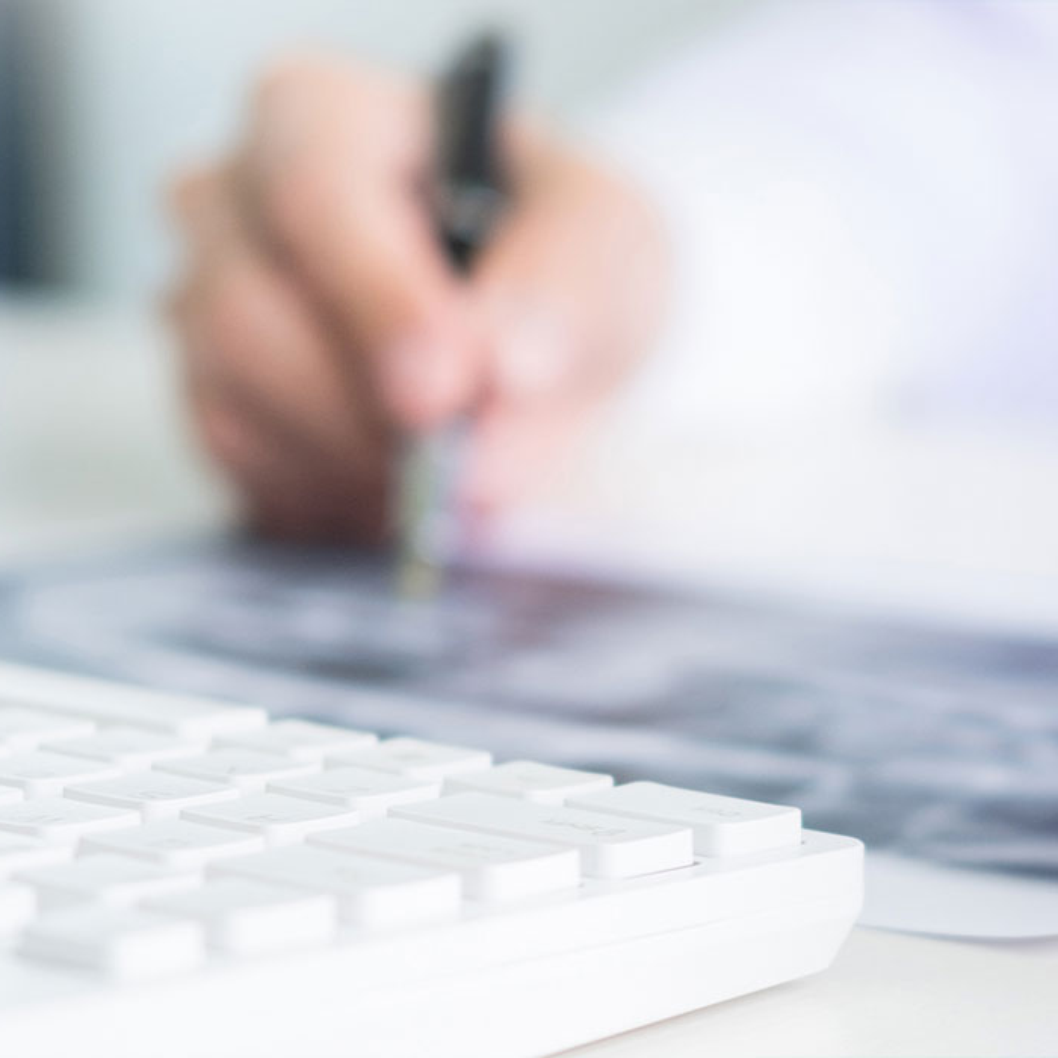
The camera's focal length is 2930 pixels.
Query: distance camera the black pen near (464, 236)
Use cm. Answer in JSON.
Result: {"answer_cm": 65.7}
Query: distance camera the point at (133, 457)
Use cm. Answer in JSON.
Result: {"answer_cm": 77.7}
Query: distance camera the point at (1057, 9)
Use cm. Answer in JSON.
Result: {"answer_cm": 78.8}
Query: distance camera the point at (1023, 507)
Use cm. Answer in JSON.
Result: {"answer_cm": 68.3}
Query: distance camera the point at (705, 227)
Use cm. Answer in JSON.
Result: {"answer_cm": 76.9}
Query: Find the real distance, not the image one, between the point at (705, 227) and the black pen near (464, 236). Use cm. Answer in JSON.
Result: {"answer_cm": 12.2}
